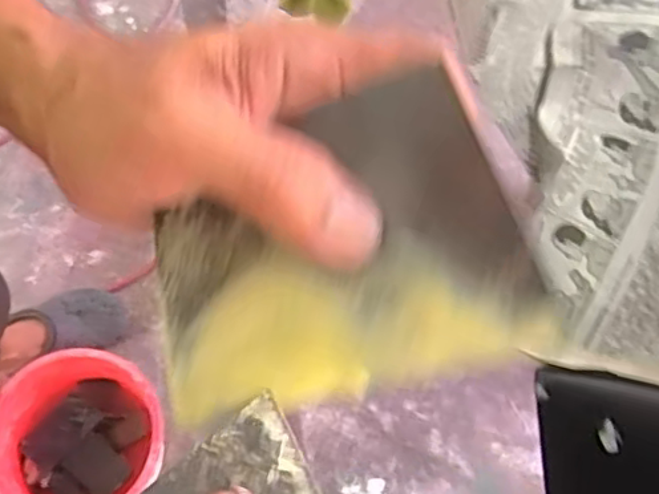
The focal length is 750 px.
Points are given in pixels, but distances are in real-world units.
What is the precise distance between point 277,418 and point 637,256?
19.0 centimetres

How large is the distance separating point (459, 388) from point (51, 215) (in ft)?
2.73

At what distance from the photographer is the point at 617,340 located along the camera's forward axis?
0.33 m

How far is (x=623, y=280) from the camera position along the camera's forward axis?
332mm

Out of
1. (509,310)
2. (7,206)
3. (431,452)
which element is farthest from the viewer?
(7,206)

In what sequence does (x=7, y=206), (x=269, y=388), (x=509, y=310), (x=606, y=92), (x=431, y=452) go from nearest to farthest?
(x=509, y=310)
(x=269, y=388)
(x=606, y=92)
(x=431, y=452)
(x=7, y=206)

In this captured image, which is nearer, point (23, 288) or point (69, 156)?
point (69, 156)

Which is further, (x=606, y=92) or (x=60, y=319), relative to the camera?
(x=60, y=319)

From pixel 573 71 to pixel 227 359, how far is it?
222 millimetres

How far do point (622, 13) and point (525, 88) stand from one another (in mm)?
52

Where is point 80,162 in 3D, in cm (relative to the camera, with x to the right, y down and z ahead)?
(-7.3, -2.5, 21.5)

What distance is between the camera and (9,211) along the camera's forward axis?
1415 millimetres

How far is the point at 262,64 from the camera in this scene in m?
0.22

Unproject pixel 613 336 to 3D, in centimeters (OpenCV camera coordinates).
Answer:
(12.2, 3.9, 32.7)

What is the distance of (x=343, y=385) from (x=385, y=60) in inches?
3.74

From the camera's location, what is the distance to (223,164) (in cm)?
19.1

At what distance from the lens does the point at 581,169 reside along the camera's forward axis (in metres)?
0.34

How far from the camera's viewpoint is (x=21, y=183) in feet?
4.67

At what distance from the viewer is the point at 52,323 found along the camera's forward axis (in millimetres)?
1254

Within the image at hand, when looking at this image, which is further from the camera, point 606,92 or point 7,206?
point 7,206

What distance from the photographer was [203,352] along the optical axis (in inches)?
9.13

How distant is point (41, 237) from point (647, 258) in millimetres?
1284

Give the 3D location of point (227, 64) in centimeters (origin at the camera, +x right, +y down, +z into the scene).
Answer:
(-3.0, -5.3, 21.5)
